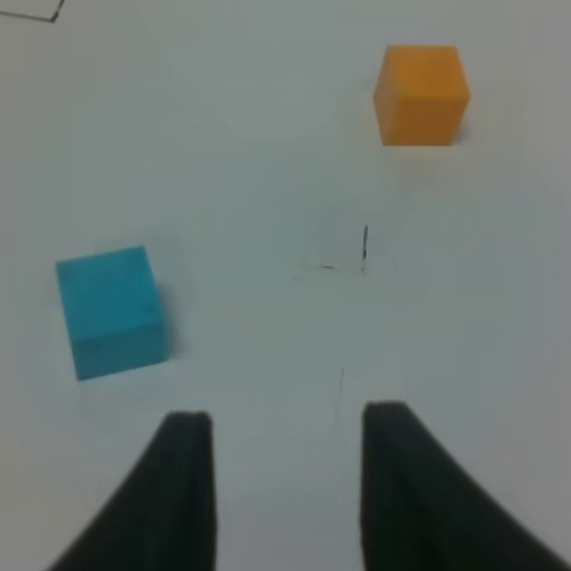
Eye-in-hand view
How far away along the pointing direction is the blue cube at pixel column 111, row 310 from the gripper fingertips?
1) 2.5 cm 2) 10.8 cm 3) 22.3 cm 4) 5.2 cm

3

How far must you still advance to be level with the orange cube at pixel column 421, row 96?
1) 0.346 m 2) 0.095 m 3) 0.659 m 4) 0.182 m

1

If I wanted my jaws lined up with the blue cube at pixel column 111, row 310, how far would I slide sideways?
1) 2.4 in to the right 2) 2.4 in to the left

2

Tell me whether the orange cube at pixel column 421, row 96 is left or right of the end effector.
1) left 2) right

2

